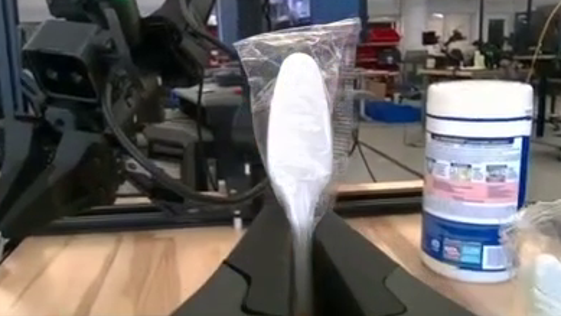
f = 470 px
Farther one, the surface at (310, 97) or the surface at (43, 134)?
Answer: surface at (43, 134)
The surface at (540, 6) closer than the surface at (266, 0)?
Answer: nope
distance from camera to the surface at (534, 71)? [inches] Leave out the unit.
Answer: 192.6
